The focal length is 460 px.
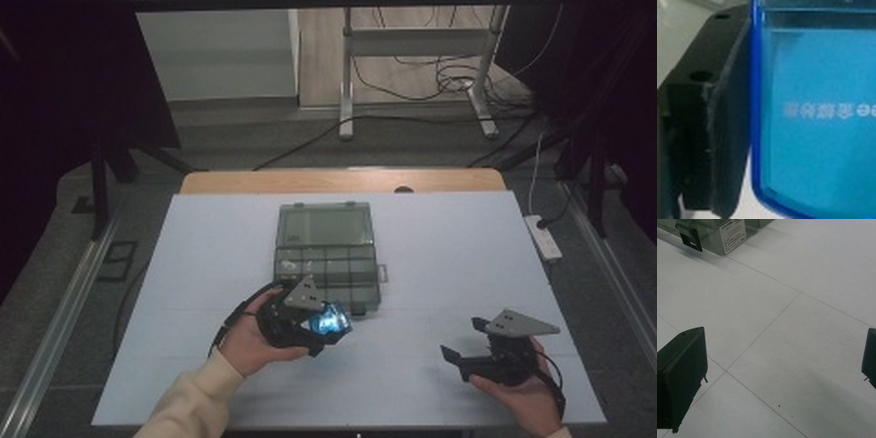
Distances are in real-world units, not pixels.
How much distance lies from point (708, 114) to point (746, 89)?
19mm

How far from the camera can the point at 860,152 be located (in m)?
0.090

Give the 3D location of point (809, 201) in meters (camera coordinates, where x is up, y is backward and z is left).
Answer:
(-0.018, -0.090, -0.009)

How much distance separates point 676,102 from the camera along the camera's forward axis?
0.264 ft

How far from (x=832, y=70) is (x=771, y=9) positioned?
1.9cm

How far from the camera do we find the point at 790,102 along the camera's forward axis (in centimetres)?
9.4

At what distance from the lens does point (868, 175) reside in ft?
0.293

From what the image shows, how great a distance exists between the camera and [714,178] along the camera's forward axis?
0.084 metres

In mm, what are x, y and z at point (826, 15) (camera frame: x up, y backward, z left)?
(20, -94, -13)

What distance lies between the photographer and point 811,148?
0.092 meters

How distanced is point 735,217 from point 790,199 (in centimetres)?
9.4

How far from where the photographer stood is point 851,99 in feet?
0.301

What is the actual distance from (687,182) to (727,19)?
3.7cm

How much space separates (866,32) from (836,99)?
1.5 cm

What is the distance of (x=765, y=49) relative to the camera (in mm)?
96

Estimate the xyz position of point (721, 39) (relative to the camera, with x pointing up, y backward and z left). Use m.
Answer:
(0.014, -0.093, 0.009)

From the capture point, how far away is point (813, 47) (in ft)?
0.310
